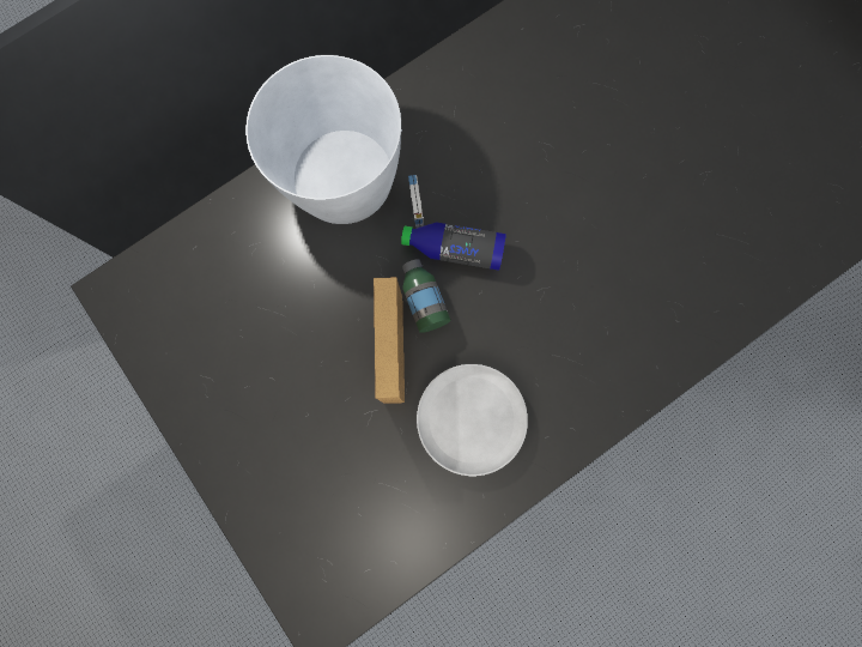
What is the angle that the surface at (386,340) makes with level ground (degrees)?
0 deg
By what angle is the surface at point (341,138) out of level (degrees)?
0 deg
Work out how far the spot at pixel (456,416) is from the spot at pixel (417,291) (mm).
202 millimetres
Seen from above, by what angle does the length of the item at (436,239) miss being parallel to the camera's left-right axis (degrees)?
11 deg
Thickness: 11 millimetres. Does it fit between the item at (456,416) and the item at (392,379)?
yes
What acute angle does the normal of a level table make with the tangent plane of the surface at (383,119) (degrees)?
10 deg
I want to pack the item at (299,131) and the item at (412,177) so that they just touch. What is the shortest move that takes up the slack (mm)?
21 millimetres
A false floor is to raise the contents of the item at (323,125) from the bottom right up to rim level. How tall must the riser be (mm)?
171 millimetres
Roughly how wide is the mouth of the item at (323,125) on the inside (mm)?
215 millimetres
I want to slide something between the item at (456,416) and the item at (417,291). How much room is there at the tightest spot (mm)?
69 millimetres
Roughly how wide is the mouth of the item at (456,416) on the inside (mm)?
164 millimetres
